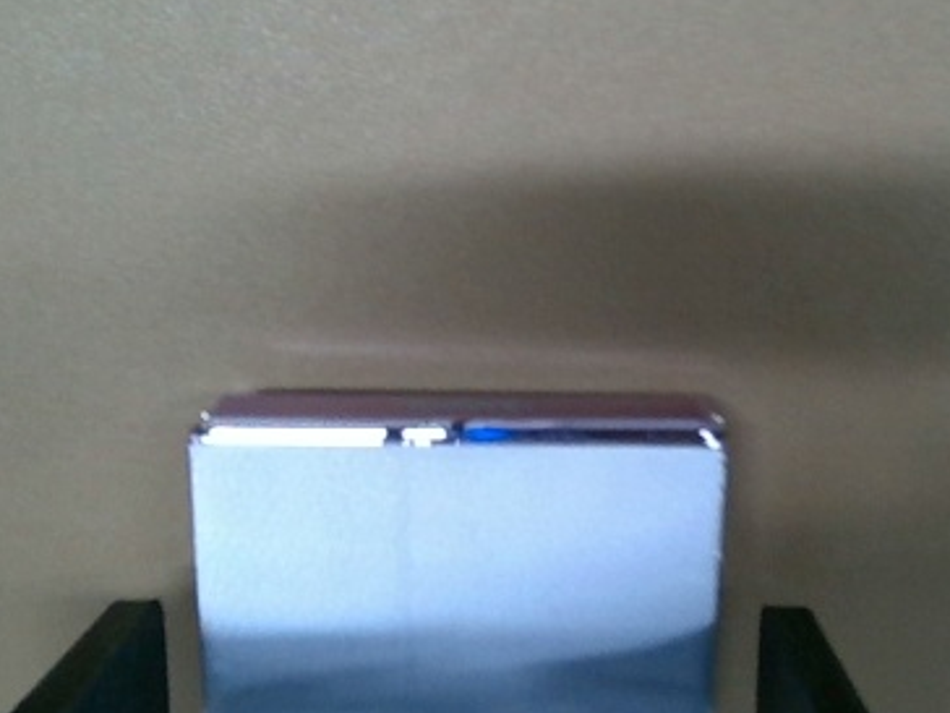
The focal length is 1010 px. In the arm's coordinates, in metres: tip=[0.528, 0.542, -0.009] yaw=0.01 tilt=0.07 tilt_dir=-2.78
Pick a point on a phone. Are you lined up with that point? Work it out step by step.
Phone: pixel (460, 586)
Spot straight below the gripper: (472, 633)
Gap right in the image ≈ 0.001 m
Gap up in the image ≈ 0.019 m
Image right, in the arm's axes = (cos(yaw), sin(yaw)) = (cos(0.01), sin(0.01)) = (1.000, 0.010)
Image up, in the arm's axes = (-sin(yaw), cos(yaw)) = (-0.010, 1.000)
Move = gap right * image right + gap up * image up = 0.001 * (1.000, 0.010) + 0.019 * (-0.010, 1.000) = (0.001, 0.019) m
New position = tip + move = (0.528, 0.542) + (0.001, 0.019) = (0.529, 0.561) m
Length of the move = sqrt(0.001^2 + 0.019^2) = 0.019 m
Lined up (within 0.02 m)? 0.019 < 0.02, so yes
